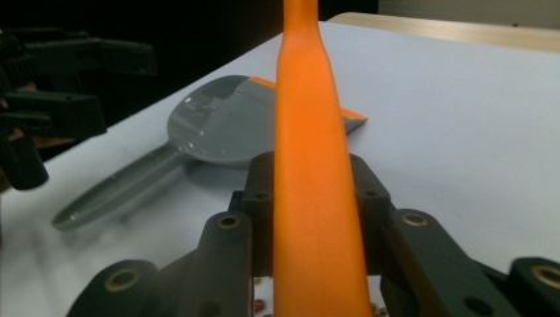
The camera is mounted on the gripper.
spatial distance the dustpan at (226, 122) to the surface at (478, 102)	9.7 in
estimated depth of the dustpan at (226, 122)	12.6 in
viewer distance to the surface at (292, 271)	2.6 in
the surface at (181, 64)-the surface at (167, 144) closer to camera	the surface at (167, 144)
